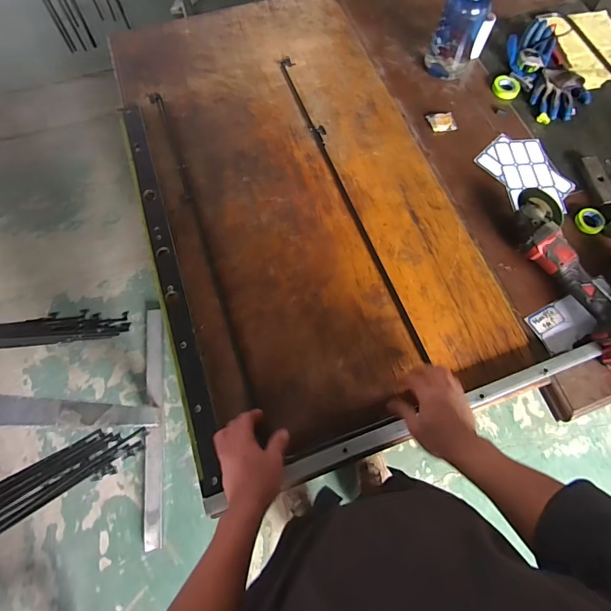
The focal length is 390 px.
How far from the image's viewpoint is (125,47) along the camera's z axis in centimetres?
96.1

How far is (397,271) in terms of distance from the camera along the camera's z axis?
0.80m

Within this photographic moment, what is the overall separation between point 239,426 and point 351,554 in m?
0.30

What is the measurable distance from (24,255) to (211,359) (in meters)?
1.35

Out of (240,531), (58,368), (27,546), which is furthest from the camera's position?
(58,368)

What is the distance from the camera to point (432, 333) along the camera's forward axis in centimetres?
74.9

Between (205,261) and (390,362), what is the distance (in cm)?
42.2

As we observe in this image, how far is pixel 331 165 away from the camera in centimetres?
86.6

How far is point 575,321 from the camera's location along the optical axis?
0.74 meters

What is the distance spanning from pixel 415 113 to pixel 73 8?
1.45 metres

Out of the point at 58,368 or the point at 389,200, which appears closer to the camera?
the point at 389,200

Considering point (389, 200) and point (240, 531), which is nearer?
point (240, 531)

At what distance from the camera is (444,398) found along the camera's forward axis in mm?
601

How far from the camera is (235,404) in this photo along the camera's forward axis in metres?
0.72

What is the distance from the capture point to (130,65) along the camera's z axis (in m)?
0.95

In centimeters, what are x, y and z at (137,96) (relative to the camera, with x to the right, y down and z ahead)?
(-41.7, -52.4, 93.2)

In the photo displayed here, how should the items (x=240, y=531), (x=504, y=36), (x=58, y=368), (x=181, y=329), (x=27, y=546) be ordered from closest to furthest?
(x=240, y=531) < (x=181, y=329) < (x=504, y=36) < (x=27, y=546) < (x=58, y=368)

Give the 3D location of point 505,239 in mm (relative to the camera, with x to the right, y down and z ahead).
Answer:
(419, -141, 786)

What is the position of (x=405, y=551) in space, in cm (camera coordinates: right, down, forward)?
(8.9, 21.3, 36.5)

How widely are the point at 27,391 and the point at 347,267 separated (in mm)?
1358

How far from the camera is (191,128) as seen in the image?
91.4 cm

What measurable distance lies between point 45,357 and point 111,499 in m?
0.57
